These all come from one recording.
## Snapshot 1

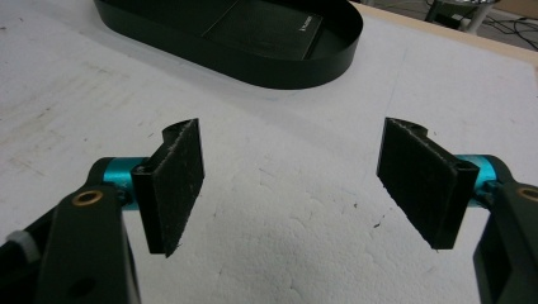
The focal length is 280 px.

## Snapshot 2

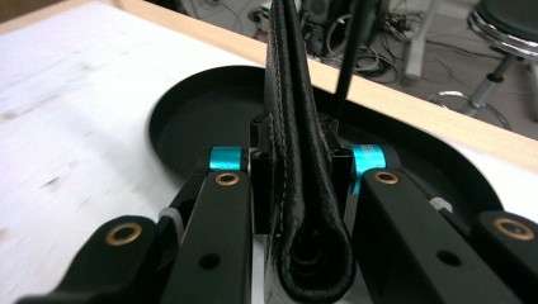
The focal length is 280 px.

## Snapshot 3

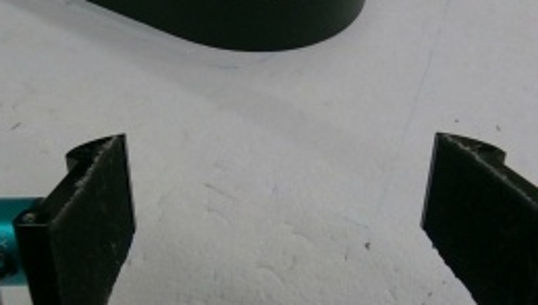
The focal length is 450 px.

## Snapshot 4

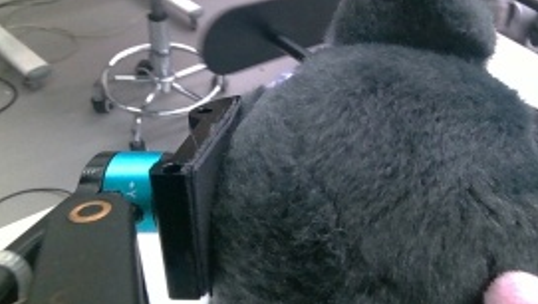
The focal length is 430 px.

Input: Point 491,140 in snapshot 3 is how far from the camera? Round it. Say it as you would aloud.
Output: Eight inches
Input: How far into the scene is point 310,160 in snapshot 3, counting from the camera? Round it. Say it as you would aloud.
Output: Eight inches
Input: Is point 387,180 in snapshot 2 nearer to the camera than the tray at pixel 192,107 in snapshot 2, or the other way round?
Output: Point 387,180 in snapshot 2
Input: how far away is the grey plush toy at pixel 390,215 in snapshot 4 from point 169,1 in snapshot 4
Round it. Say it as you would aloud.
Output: Sixty-seven inches
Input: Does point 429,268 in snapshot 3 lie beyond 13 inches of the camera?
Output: No
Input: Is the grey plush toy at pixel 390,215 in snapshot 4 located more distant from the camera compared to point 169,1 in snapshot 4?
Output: No
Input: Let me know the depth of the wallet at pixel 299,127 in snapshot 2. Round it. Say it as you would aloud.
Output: Four inches
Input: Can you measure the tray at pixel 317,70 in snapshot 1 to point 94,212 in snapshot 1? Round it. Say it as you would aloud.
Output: Eight inches
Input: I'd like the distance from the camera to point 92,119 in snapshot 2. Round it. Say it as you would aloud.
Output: Eleven inches
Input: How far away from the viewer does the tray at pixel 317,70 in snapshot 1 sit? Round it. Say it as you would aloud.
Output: Nine inches
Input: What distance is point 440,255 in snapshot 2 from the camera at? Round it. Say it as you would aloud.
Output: Two inches
